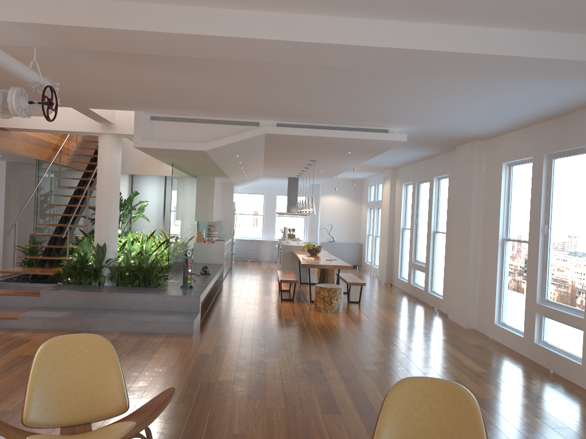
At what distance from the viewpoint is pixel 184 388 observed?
433cm

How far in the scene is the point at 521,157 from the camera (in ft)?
20.4

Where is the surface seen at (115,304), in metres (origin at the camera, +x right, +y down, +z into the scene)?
(-2.36, 1.14, 6.75)

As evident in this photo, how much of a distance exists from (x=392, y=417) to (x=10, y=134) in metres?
7.26

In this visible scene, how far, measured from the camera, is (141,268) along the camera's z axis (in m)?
7.36

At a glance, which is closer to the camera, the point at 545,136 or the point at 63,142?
the point at 545,136

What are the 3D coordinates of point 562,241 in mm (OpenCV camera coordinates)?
(2872, 235, 5414)

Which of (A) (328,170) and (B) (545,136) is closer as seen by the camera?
(B) (545,136)

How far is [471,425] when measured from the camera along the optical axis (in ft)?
7.76

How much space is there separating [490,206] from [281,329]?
3.32 m

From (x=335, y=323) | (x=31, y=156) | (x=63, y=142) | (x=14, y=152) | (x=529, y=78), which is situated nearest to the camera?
(x=529, y=78)

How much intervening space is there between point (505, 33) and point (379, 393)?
3018mm

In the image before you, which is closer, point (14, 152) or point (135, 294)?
point (135, 294)

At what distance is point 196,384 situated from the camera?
4.44 m

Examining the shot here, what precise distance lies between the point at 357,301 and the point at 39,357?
22.1ft

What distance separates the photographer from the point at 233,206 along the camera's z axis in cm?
1376

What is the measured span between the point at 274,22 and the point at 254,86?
5.12ft

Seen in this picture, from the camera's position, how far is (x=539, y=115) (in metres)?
5.43

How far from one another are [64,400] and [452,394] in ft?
6.95

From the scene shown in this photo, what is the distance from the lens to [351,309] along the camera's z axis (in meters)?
8.39

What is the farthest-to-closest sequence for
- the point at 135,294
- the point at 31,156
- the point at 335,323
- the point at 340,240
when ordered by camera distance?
1. the point at 340,240
2. the point at 31,156
3. the point at 335,323
4. the point at 135,294

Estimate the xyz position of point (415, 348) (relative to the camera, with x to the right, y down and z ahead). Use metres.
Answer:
(1.46, 1.54, 6.04)

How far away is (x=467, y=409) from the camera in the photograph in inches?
94.8
